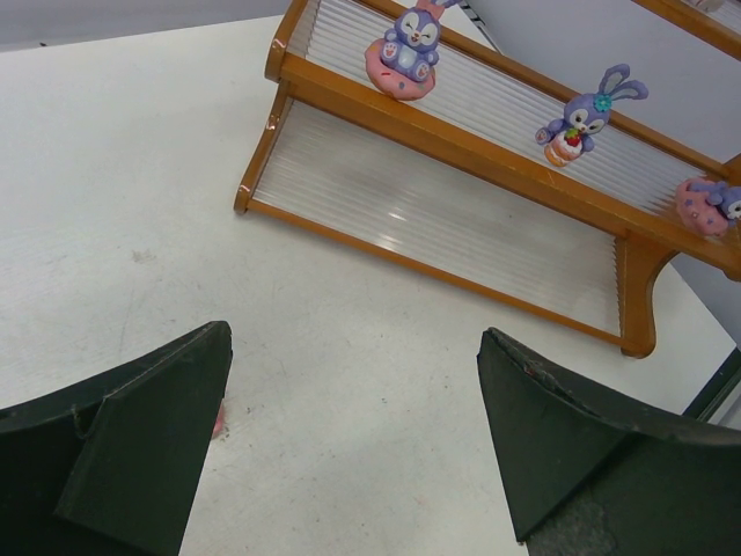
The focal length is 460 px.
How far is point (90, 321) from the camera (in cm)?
37.2
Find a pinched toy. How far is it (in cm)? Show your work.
Location: (567, 139)
Endpoints: (574, 99), (602, 128)
Size in the image = √((602 − 574)² + (128 − 99)²) = 40 px
Real size ≈ 3.5 cm
Distance = focal length × real size / size in the image = 460 × 3.5 / 40 = 40.2 cm
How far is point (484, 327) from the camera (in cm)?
49.9
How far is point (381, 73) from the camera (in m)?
0.35
